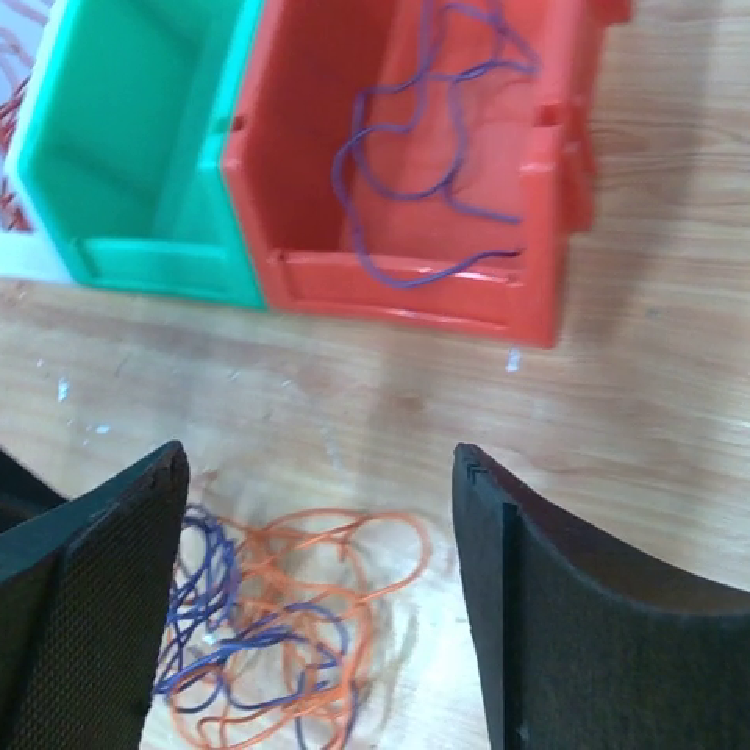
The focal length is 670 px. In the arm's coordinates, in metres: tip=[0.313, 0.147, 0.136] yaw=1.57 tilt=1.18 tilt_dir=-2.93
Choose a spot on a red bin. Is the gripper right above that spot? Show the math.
Red bin: at (333, 46)
Where the gripper would land: (481, 499)
Offset right in the picture ≈ -0.039 m
Offset up in the picture ≈ 0.184 m
Picture right, in the arm's axes = (cos(yaw), sin(yaw)) = (cos(1.57), sin(1.57)) = (0.001, 1.000)
Picture up, in the arm's axes = (-sin(yaw), cos(yaw)) = (-1.000, 0.001)
Move = offset right × picture right + offset up × picture up = -0.039 × (0.001, 1.000) + 0.184 × (-1.000, 0.001) = (-0.184, -0.039) m
New position = tip + move = (0.313, 0.147) + (-0.184, -0.039) = (0.129, 0.108) m
Distance to move = √((-0.184)² + (-0.039)²) = 0.188 m
Lined up (within 0.02 m)? 0.188 ≥ 0.02, so no
